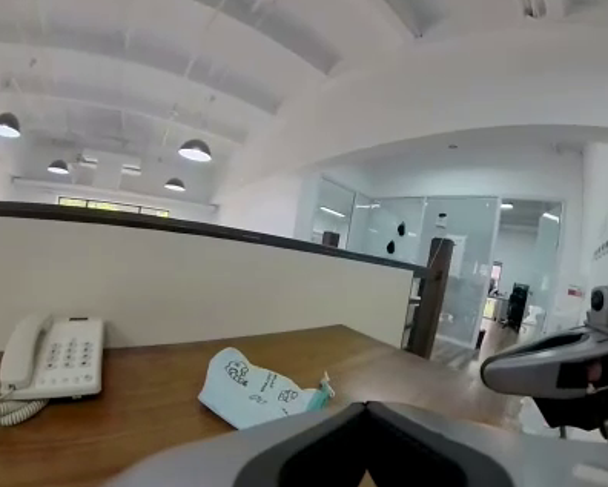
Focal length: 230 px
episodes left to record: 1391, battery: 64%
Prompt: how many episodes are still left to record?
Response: There are 1391 episodes left to record.

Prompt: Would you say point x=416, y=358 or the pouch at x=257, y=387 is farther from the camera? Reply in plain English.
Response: Of point x=416, y=358 and the pouch at x=257, y=387, the one with the larger depth is point x=416, y=358.

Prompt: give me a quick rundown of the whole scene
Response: It's an indoor office with a brown desk in front of a pale partition with a dark top edge. A white corded phone sits on the left of the desk and a crumpled light blue packet with dark markings lies near the middle. Behind are glass-walled rooms, and dome lamps hang from a white ceiling, with gripper parts visible at the bottom and right.

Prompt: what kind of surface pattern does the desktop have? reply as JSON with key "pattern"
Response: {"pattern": "wood grain"}

